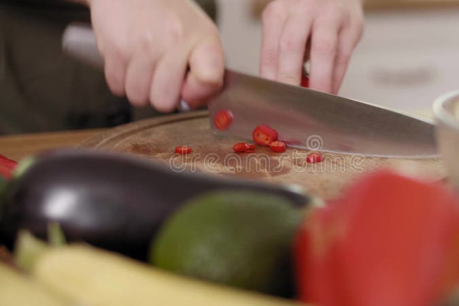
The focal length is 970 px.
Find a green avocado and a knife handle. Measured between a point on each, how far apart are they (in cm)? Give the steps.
Green avocado: at (232, 241), depth ≈ 49.8 cm
Knife handle: at (90, 51), depth ≈ 87.3 cm
Gap in the image plane ≈ 19.8 cm
Depth gap = 87.3 − 49.8 = 37.5 cm
Total distance = √(gap in the image plane² + depth gap²) = √(19.8² + 37.5²) = 42.4 cm
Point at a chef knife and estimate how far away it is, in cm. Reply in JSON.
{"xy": [299, 111], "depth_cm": 81.4}
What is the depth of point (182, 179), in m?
0.544
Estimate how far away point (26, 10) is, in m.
0.980
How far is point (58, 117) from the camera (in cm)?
102.7
